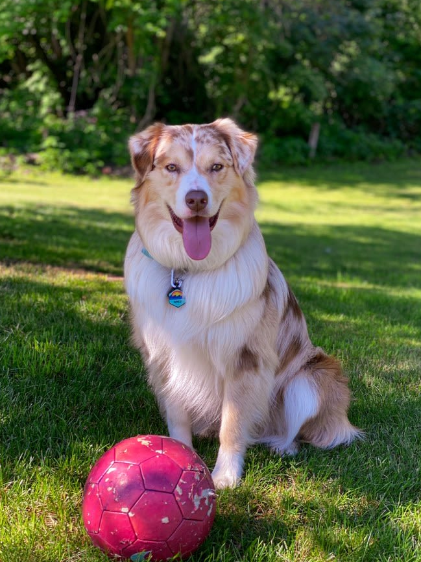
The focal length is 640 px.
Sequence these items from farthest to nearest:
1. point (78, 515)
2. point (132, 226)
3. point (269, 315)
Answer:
1. point (132, 226)
2. point (269, 315)
3. point (78, 515)

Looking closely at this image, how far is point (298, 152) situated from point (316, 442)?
74.5 ft

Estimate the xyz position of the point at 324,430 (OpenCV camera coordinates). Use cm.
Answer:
(64, 84, 357)

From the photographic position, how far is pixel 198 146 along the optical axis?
3.27m

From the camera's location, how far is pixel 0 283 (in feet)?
18.5

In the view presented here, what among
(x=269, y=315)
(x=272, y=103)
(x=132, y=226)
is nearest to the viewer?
(x=269, y=315)

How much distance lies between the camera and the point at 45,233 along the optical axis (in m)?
9.30

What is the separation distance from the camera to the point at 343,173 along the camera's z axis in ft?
81.2

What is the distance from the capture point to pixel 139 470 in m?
2.48

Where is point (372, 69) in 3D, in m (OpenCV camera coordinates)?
(6.20, -8.11, 24.41)

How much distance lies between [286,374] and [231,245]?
2.84ft

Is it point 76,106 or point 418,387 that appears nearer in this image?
point 418,387

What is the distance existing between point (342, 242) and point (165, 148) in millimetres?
10132

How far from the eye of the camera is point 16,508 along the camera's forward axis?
2704 mm

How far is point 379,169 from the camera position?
26.2 metres

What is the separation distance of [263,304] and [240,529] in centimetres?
114

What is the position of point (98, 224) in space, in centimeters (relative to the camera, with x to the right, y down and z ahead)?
(-200, -101, 1149)

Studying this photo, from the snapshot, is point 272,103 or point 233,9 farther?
point 272,103

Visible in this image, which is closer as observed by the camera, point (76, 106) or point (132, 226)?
point (132, 226)

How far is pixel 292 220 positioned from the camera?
1581cm

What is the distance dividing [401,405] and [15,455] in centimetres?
237

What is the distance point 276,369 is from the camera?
3599 millimetres

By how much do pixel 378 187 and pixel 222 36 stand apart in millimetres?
7699
